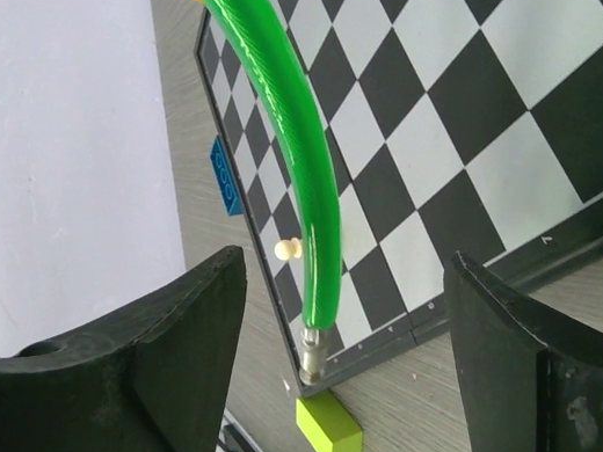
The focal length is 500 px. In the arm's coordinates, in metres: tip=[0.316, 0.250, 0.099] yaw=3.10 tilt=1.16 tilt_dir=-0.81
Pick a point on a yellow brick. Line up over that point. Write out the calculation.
Yellow brick: at (328, 425)
Going straight down, the gripper lands at: (495, 237)
Gap right in the picture ~ -0.137 m
Gap up in the picture ~ -0.160 m
Picture right, in the arm's axes = (cos(yaw), sin(yaw)) = (cos(3.10), sin(3.10)) = (-0.999, 0.042)
Picture up, in the arm's axes = (-sin(yaw), cos(yaw)) = (-0.042, -0.999)
Move = gap right * picture right + gap up * picture up = -0.137 * (-0.999, 0.042) + (-0.160) * (-0.042, -0.999) = (0.144, 0.154) m
Target = tip + move = (0.316, 0.250) + (0.144, 0.154) = (0.460, 0.404) m
Length of the move = sqrt(0.144**2 + 0.154**2) = 0.211 m
Lined up to begin with (within 0.02 m)? 0.211 >= 0.02, so no
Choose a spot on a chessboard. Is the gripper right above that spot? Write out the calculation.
Chessboard: at (547, 117)
Going straight down, the gripper lands at: (495, 237)
Gap right in the picture ~ 0.020 m
Gap up in the picture ~ 0.043 m
Picture right, in the arm's axes = (cos(yaw), sin(yaw)) = (cos(3.10), sin(3.10)) = (-0.999, 0.042)
Picture up, in the arm's axes = (-sin(yaw), cos(yaw)) = (-0.042, -0.999)
Move = gap right * picture right + gap up * picture up = 0.020 * (-0.999, 0.042) + 0.043 * (-0.042, -0.999) = (-0.022, -0.042) m
Target = tip + move = (0.316, 0.250) + (-0.022, -0.042) = (0.294, 0.208) m
Length of the move = sqrt((-0.022)**2 + (-0.042)**2) = 0.047 m
Lined up (within 0.02 m)? 0.047 >= 0.02, so no
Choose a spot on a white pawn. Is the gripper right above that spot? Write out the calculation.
White pawn: at (288, 248)
Going straight down, the gripper lands at: (495, 237)
Gap right in the picture ~ -0.114 m
Gap up in the picture ~ -0.028 m
Picture right, in the arm's axes = (cos(yaw), sin(yaw)) = (cos(3.10), sin(3.10)) = (-0.999, 0.042)
Picture up, in the arm's axes = (-sin(yaw), cos(yaw)) = (-0.042, -0.999)
Move = gap right * picture right + gap up * picture up = -0.114 * (-0.999, 0.042) + (-0.028) * (-0.042, -0.999) = (0.115, 0.023) m
Target = tip + move = (0.316, 0.250) + (0.115, 0.023) = (0.431, 0.273) m
Length of the move = sqrt(0.115**2 + 0.023**2) = 0.117 m
Lined up (within 0.02 m)? 0.117 >= 0.02, so no
